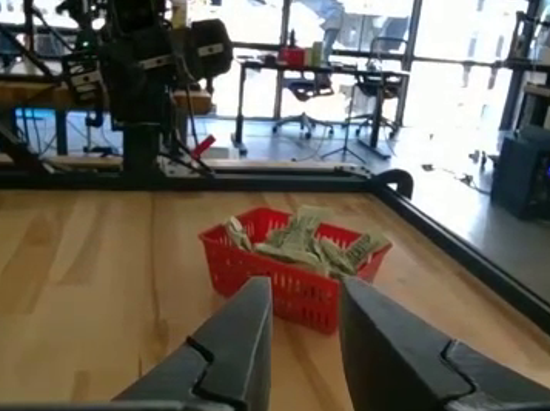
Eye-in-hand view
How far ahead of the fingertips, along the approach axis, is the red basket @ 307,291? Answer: 27 cm
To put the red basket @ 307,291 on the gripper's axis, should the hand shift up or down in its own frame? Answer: down
